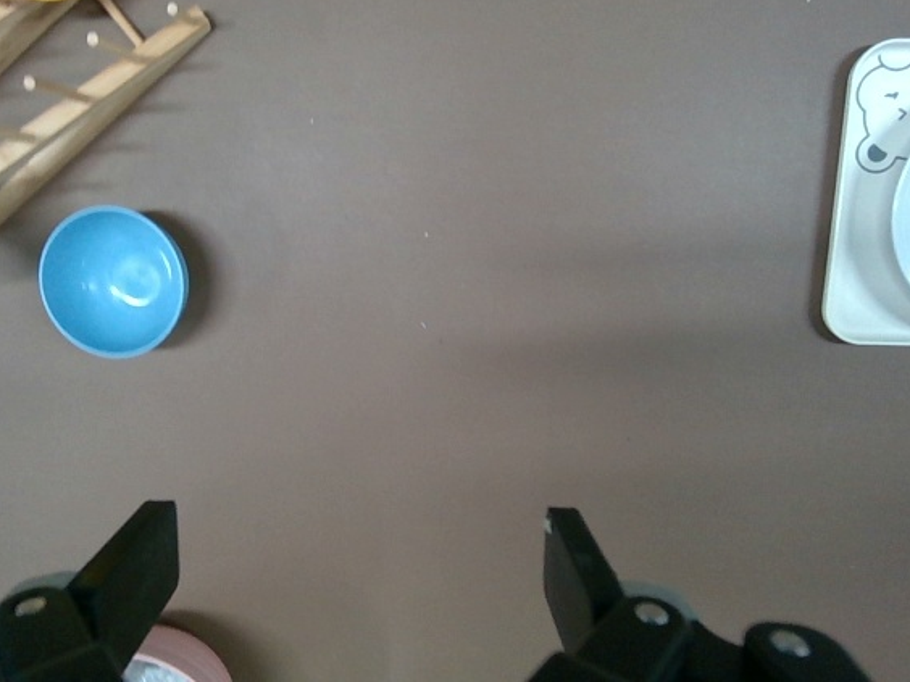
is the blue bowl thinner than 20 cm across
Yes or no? yes
